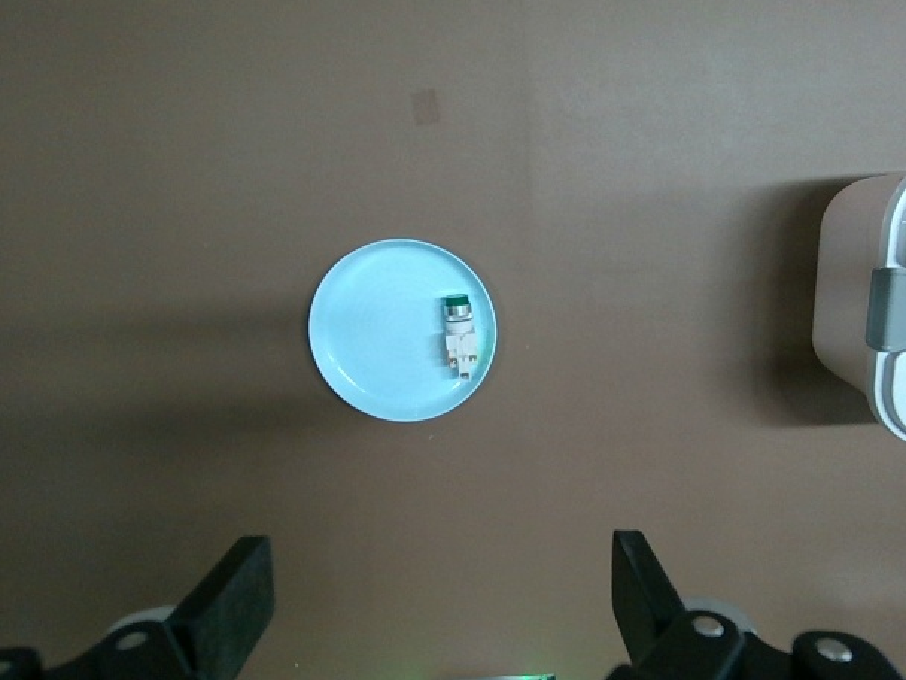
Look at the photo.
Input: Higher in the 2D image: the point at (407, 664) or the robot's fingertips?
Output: The robot's fingertips
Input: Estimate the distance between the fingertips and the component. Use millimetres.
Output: 395 mm
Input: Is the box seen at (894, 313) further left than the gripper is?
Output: No
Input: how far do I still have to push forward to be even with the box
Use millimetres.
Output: 277 mm
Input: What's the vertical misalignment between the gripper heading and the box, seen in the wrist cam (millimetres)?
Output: 49 mm up
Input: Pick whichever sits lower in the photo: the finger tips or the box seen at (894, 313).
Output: The finger tips
